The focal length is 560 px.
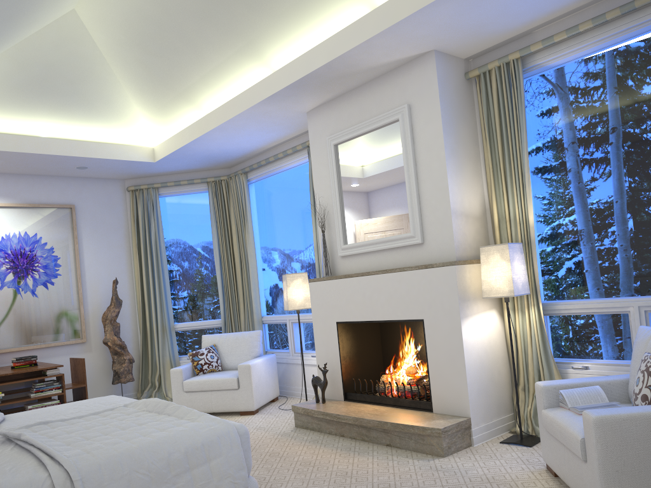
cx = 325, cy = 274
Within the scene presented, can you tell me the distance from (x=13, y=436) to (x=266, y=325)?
3.77m

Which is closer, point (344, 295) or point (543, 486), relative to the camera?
point (543, 486)

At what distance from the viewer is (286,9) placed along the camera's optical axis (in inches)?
145

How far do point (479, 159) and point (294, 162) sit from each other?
212 cm

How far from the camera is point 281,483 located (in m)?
3.09

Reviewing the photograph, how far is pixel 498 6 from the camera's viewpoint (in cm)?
311

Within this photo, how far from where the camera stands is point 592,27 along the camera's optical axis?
3.16m

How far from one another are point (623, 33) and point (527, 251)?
1.32 meters

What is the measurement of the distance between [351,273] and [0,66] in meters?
3.26

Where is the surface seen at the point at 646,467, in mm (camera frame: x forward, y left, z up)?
(2123, -1212, -729)

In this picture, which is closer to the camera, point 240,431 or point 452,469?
point 240,431

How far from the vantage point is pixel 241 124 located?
4787 millimetres

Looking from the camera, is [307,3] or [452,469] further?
[307,3]

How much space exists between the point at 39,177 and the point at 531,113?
4.80 m

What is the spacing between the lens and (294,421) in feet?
14.9

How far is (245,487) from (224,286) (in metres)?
4.14

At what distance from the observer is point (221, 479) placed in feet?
7.20

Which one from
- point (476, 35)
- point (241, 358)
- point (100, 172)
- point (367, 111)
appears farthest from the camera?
point (100, 172)

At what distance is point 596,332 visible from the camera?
333 cm

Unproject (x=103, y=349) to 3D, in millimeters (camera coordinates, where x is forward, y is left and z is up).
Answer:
(6075, 2398, -816)

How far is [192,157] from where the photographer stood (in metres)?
5.71

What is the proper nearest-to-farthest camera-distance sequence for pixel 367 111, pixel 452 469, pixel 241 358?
1. pixel 452 469
2. pixel 367 111
3. pixel 241 358

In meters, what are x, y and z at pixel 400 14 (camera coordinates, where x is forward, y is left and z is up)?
(3.16, -0.42, 1.46)
